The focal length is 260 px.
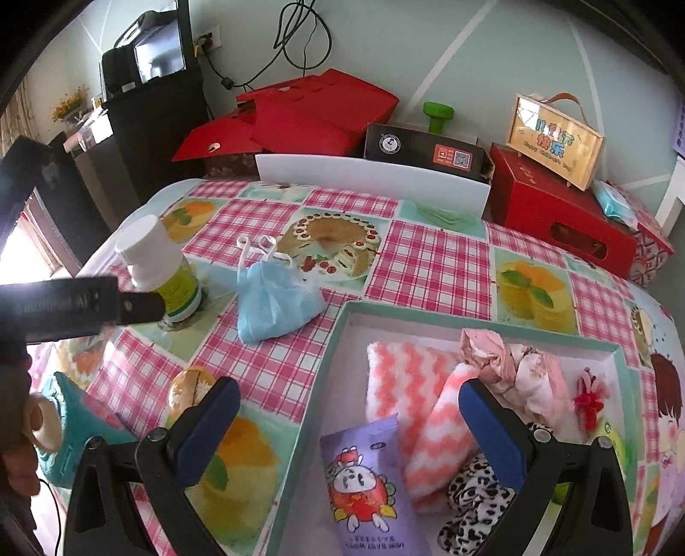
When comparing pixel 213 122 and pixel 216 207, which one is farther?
pixel 213 122

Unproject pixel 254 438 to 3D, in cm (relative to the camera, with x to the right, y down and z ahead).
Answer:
(-6.8, 9.9, 16.5)

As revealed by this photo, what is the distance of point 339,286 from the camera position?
250 mm

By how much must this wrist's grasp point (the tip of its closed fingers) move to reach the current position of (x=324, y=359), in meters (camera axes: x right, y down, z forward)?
(-0.016, 0.002, 0.044)

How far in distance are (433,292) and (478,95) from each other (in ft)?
1.792

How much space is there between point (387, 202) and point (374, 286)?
5.82 inches

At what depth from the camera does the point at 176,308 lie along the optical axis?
0.215m

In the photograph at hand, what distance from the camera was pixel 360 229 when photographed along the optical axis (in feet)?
0.981

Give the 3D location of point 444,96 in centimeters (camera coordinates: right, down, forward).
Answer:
(22.9, -48.5, 44.7)

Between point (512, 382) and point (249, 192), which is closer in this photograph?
point (512, 382)

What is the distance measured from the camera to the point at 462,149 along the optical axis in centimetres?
31.4

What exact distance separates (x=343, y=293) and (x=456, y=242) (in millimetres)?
149

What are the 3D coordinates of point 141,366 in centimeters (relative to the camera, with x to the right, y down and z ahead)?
(-20.5, 6.5, 19.7)

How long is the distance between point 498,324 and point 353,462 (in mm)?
148

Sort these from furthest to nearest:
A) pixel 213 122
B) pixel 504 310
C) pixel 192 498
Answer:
pixel 213 122
pixel 504 310
pixel 192 498

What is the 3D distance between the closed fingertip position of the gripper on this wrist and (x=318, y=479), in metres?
0.084

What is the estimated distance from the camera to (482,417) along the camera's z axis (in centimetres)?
8.1

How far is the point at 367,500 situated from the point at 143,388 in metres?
0.218

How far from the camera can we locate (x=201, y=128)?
50.3cm

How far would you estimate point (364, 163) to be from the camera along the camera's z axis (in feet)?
1.190

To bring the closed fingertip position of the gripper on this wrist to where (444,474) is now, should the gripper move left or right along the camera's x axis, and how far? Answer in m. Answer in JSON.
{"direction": "right", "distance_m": 0.052}

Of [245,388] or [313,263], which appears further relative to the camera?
[313,263]

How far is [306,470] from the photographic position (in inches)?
5.78

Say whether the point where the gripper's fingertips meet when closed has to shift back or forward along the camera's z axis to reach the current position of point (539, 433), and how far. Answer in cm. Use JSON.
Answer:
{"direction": "back", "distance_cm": 6.9}

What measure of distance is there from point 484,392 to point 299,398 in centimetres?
13.6

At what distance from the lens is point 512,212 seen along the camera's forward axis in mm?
350

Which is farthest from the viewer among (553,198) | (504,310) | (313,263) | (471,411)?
(553,198)
